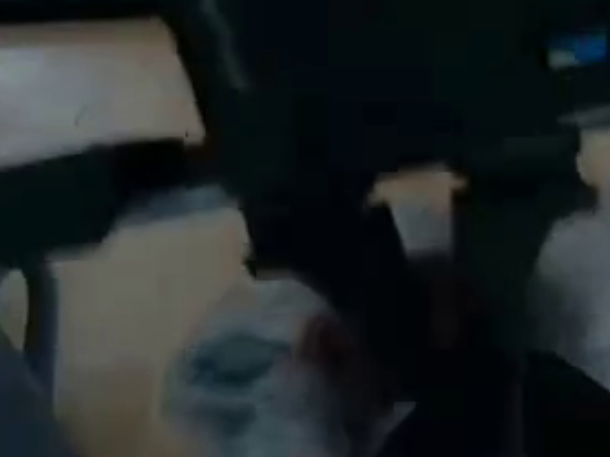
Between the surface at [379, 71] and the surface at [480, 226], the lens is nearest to the surface at [379, 71].
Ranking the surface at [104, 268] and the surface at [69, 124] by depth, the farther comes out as the surface at [69, 124].
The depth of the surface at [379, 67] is 10.4 cm.
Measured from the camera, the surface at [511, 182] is 14.8 cm away.
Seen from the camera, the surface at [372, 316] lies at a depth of 16.3 cm.
